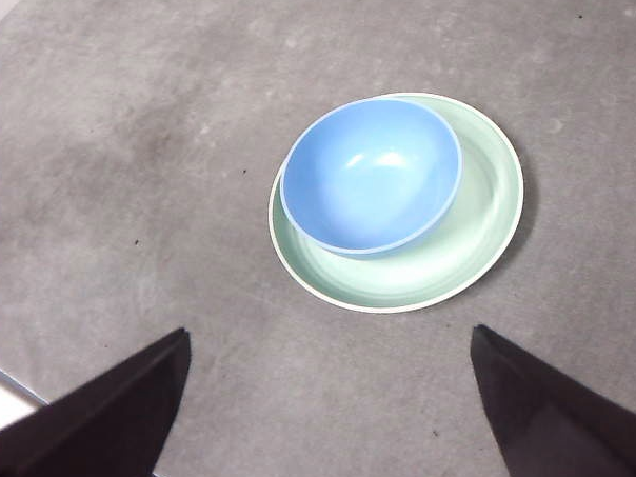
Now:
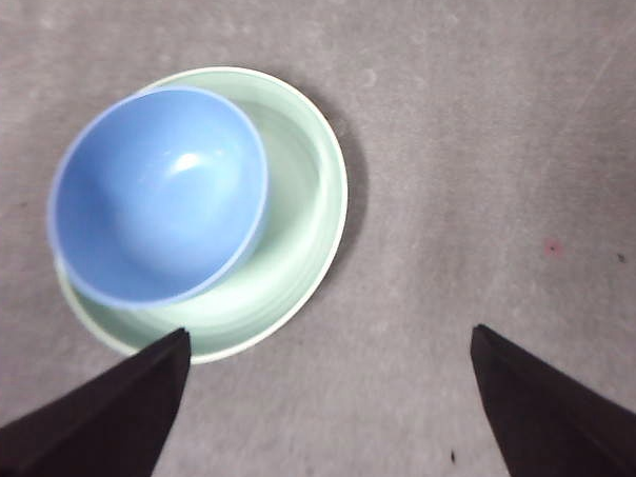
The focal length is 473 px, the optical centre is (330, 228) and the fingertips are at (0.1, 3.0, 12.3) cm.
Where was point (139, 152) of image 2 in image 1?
[353, 144]
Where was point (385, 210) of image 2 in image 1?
[549, 236]
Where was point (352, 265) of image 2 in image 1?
[507, 275]
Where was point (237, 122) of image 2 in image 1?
[443, 133]
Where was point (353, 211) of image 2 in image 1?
[518, 230]
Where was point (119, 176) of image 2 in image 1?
[331, 159]
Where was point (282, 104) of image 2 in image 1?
[473, 131]
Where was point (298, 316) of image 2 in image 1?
[450, 304]
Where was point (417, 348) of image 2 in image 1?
[558, 358]
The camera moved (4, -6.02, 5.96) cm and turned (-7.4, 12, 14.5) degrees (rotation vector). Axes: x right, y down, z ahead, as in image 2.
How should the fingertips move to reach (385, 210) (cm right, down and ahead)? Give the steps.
Match in image 1: (549, 236)
Lens distortion: small
Without the rotation = (549, 236) rotated by (7.4, -12, -14.5) degrees = (429, 137)
Disparity in y = 137 - 210 = -73 px
Pixels from centre = 137 - 228 = -91 px
Depth = (focal length * move down - pixels from centre * move ahead) / disparity = (473 * (-6.02) - (-91) * 5.96) / (-73) = (-2847.46 - (-542.36)) / (-73) = -2305.1 / (-73) = 31.6 cm
Right of the camera = (x - centre x) * depth / focal length = (385 - 330) * 31.6 / 473 = 3.7 cm
Down from the camera = (y - centre y) * depth / focal length = (210 - 228) * 31.6 / 473 = -1.2 cm
From the fingertips = (right, down, depth) - fingertips = (3.7, -1.2, 31.6) - (0.1, 3.0, 12.3) = (3.6, -4.2, 19.3) cm
If I closed now, would that point be between the fingertips? no
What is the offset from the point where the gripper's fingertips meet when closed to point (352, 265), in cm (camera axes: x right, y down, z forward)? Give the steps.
Match in image 1: (507, 275)
Lens distortion: small
Without the rotation = (507, 275) rotated by (7.4, -12, -14.5) degrees = (400, 182)
Disparity in y = 182 - 265 = -83 px
Pixels from centre = 182 - 228 = -46 px
Depth = (focal length * move down - pixels from centre * move ahead) / disparity = (473 * (-6.02) - (-46) * 5.96) / (-83) = (-2847.46 - (-274.16)) / (-83) = -2573.3 / (-83) = 31.0 cm
Right of the camera = (x - centre x) * depth / focal length = (352 - 330) * 31.0 / 473 = 1.4 cm
Down from the camera = (y - centre y) * depth / focal length = (265 - 228) * 31.0 / 473 = 2.4 cm
From the fingertips = (right, down, depth) - fingertips = (1.4, 2.4, 31.0) - (0.1, 3.0, 12.3) = (1.3, -0.6, 18.7) cm
If I closed now, would that point be between the fingertips? no
